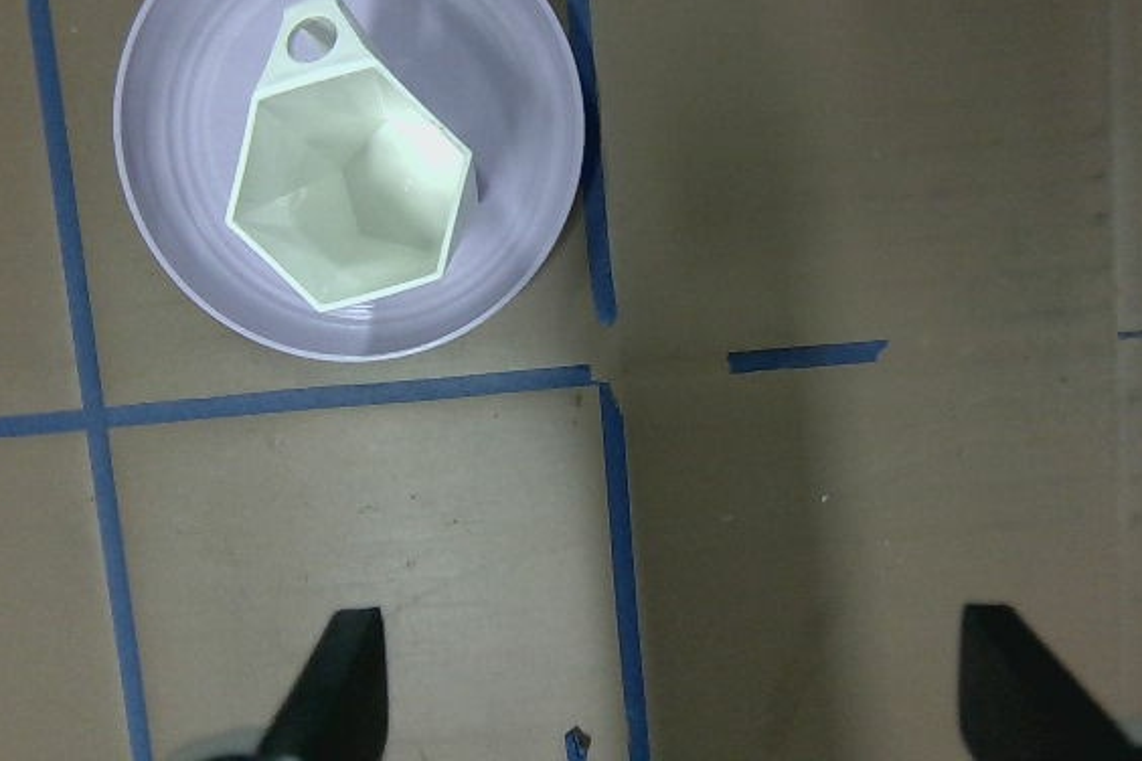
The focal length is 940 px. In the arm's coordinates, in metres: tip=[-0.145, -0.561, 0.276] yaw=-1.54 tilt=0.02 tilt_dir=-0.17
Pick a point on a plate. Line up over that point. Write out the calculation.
Plate: at (458, 21)
Going straight down, the gripper lands at: (629, 350)
Gap right in the picture ≈ -0.074 m
Gap up in the picture ≈ 0.148 m
Picture right, in the arm's axes = (cos(yaw), sin(yaw)) = (cos(-1.54), sin(-1.54)) = (0.031, -1.000)
Picture up, in the arm's axes = (-sin(yaw), cos(yaw)) = (1.000, 0.031)
Move = gap right × picture right + gap up × picture up = -0.074 × (0.031, -1.000) + 0.148 × (1.000, 0.031) = (0.146, 0.079) m
Goal = tip + move = (-0.145, -0.561) + (0.146, 0.079) = (0.001, -0.482) m
Length of the move = √(0.146² + 0.079²) = 0.166 m
Lined up before moving (within 0.02 m)? 0.166 ≥ 0.02, so no
